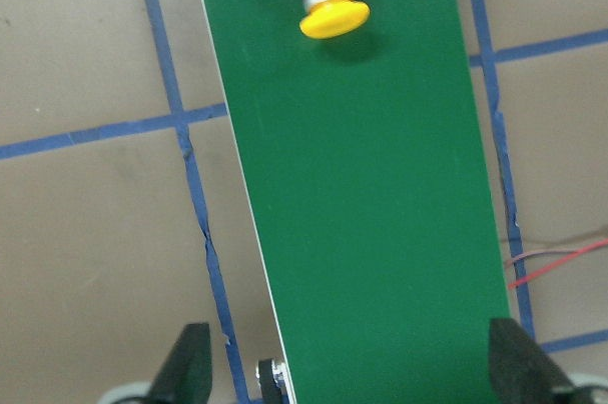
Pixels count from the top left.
In the wrist camera view, aligning the jaws with the yellow button takes a move of 0.1 cm left and 12.7 cm up.
Along the gripper's pointing direction, the yellow button lies ahead of the fingertips by 9.6 cm.
